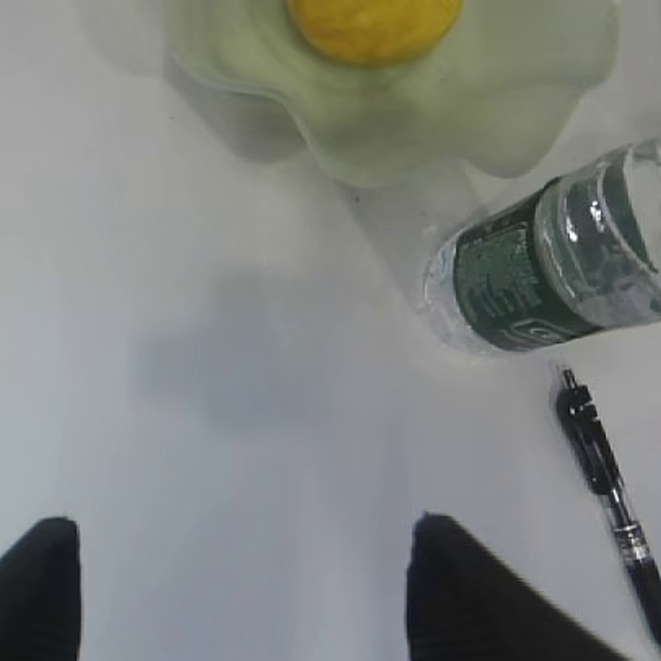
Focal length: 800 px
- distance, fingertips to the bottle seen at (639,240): 19.7 cm
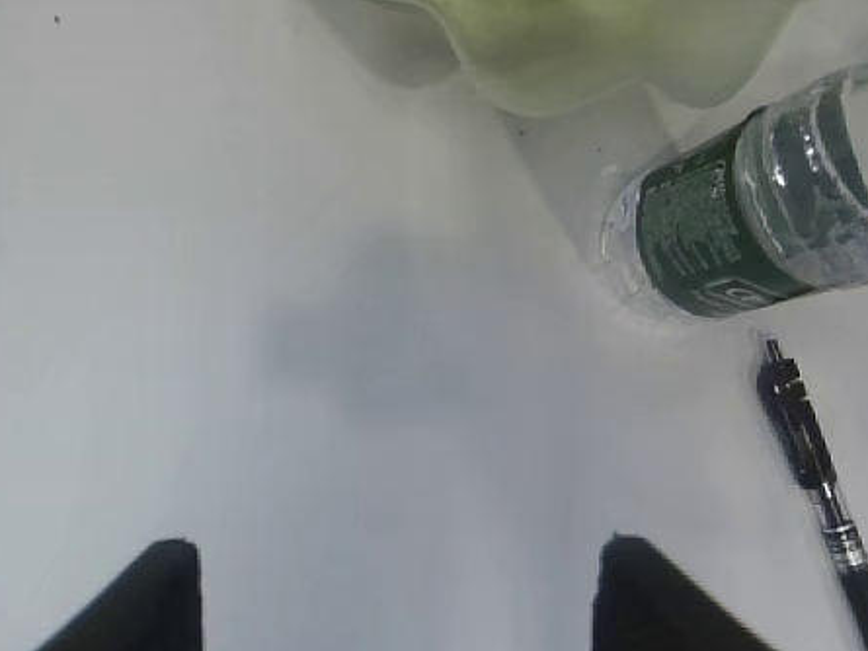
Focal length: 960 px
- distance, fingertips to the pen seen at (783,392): 28.9 cm
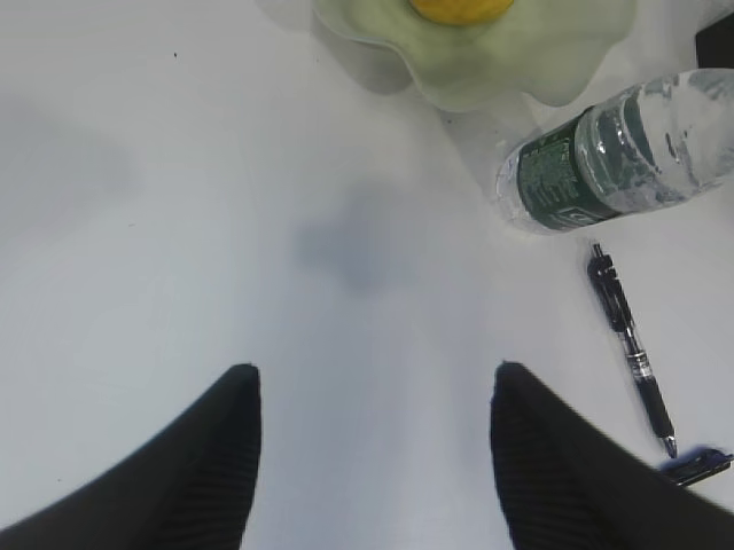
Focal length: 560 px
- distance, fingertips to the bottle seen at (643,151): 19.7 cm
